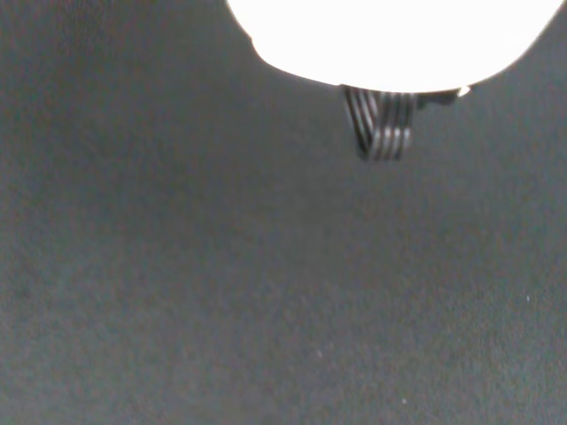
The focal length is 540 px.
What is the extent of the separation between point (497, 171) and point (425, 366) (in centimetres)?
9.5

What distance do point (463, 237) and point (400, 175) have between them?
0.04 metres

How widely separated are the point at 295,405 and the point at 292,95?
0.14 m

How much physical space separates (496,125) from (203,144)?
132 mm

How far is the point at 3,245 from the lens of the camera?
9.10 inches

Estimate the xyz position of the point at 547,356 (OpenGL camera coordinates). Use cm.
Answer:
(12.2, -6.7, -25.5)

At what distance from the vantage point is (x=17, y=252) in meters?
0.23

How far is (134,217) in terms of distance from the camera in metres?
0.23

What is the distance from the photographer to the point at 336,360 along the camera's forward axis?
0.808 ft

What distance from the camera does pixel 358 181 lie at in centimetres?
24.3

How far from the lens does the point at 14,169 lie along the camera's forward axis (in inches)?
9.05

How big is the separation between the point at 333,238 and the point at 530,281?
0.309 ft

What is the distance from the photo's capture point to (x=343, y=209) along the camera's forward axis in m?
0.24

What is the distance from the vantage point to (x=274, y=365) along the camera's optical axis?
0.24m

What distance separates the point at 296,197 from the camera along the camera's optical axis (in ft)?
0.79

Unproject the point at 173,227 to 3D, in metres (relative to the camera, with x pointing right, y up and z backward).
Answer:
(-0.049, -0.006, -0.237)

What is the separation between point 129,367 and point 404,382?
0.405 feet

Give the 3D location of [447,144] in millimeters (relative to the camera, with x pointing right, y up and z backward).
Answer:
(73, 31, -246)
